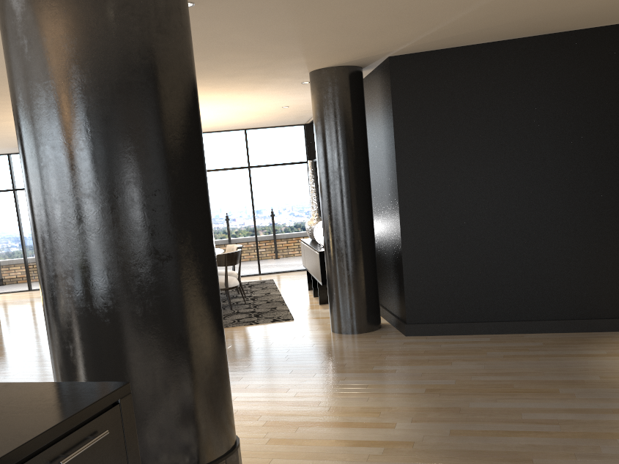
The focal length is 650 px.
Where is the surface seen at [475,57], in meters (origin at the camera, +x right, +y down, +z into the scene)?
(1.52, -1.60, 6.10)

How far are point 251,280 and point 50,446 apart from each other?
33.4 feet

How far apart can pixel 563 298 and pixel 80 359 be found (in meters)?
4.64

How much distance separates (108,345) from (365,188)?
418 centimetres

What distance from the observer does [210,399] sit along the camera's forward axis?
3252 mm

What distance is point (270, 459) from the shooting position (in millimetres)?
3740

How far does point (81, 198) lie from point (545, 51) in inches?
180

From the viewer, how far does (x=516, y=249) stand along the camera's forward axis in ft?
20.2

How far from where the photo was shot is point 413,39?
223 inches

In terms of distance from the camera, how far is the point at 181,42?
3.21m

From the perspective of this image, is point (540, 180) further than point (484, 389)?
Yes

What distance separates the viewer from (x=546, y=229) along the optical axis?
19.9 feet

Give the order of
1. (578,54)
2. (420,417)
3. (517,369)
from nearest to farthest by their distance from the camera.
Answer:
(420,417) < (517,369) < (578,54)

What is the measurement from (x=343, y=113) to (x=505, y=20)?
6.16 feet

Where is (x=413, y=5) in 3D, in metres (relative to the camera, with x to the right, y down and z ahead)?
(0.71, -1.54, 4.56)

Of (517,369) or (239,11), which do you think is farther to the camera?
(517,369)

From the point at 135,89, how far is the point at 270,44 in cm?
254

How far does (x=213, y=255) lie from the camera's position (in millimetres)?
3361

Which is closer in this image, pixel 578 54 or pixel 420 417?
pixel 420 417

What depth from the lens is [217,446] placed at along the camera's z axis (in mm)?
3276

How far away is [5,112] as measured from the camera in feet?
25.0

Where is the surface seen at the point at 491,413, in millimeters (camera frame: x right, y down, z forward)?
(1200, 1196, 4186)

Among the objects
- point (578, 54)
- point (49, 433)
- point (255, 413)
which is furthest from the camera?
point (578, 54)
